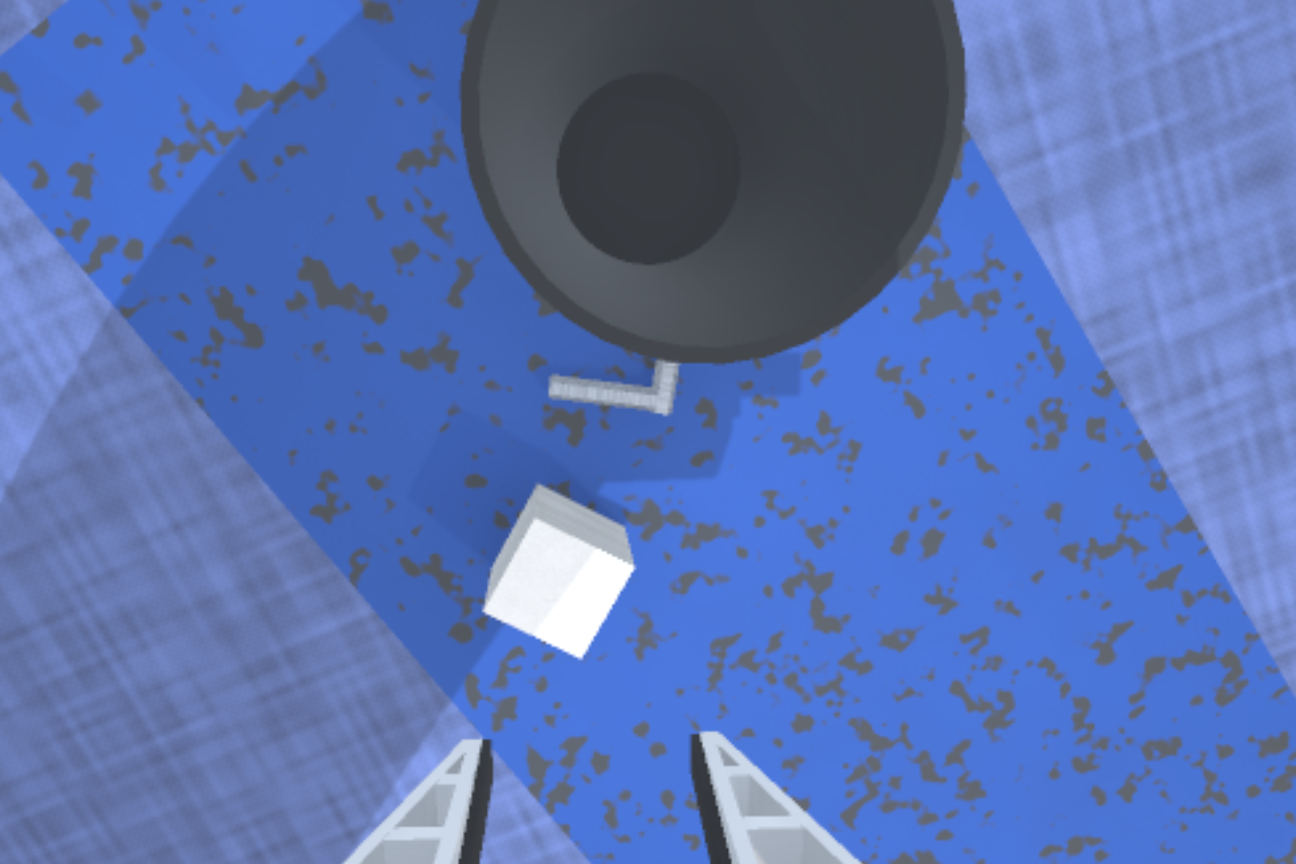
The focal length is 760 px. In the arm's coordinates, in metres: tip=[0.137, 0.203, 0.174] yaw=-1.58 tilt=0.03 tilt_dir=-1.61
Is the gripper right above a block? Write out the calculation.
Block: at (560, 571)
Going straight down, the gripper lands at: (577, 543)
Error right in the picture ~ -0.005 m
Error up in the picture ~ -0.007 m
Picture right, in the arm's axes = (cos(yaw), sin(yaw)) = (cos(-1.58), sin(-1.58)) = (-0.009, -1.000)
Picture up, in the arm's axes = (-sin(yaw), cos(yaw)) = (1.000, -0.009)
Move = error right * picture right + error up * picture up = -0.005 * (-0.009, -1.000) + (-0.007) * (1.000, -0.009) = (-0.007, 0.005) m
Goal = tip + move = (0.137, 0.203) + (-0.007, 0.005) = (0.130, 0.208) m
Distance to move = sqrt((-0.007)**2 + 0.005**2) = 0.009 m
Lined up (within 0.02 m)? 0.009 < 0.02, so yes
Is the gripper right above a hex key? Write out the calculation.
Hex key: at (621, 393)
Going straight down, the gripper lands at: (577, 543)
Error right in the picture ~ 0.015 m
Error up in the picture ~ 0.037 m
Picture right, in the arm's axes = (cos(yaw), sin(yaw)) = (cos(-1.58), sin(-1.58)) = (-0.009, -1.000)
Picture up, in the arm's axes = (-sin(yaw), cos(yaw)) = (1.000, -0.009)
Move = error right * picture right + error up * picture up = 0.015 * (-0.009, -1.000) + 0.037 * (1.000, -0.009) = (0.037, -0.015) m
Goal = tip + move = (0.137, 0.203) + (0.037, -0.015) = (0.174, 0.188) m
Distance to move = sqrt(0.037**2 + (-0.015)**2) = 0.040 m
Lined up (within 0.02 m)? 0.040 >= 0.02, so no
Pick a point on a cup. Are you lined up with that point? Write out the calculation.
Cup: at (714, 94)
Going straight down, the gripper lands at: (577, 543)
Error right in the picture ~ 0.042 m
Error up in the picture ~ 0.120 m
Picture right, in the arm's axes = (cos(yaw), sin(yaw)) = (cos(-1.58), sin(-1.58)) = (-0.009, -1.000)
Picture up, in the arm's axes = (-sin(yaw), cos(yaw)) = (1.000, -0.009)
Move = error right * picture right + error up * picture up = 0.042 * (-0.009, -1.000) + 0.120 * (1.000, -0.009) = (0.120, -0.043) m
Goal = tip + move = (0.137, 0.203) + (0.120, -0.043) = (0.257, 0.160) m
Distance to move = sqrt(0.120**2 + (-0.043)**2) = 0.127 m
Lined up (within 0.02 m)? 0.127 >= 0.02, so no
